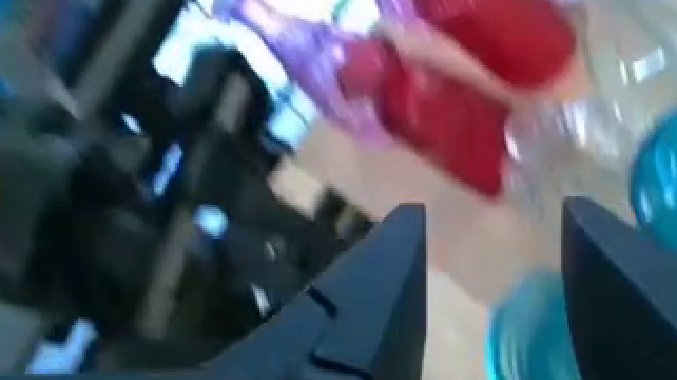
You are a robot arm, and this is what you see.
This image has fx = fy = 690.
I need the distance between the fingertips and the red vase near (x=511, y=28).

26.4 cm

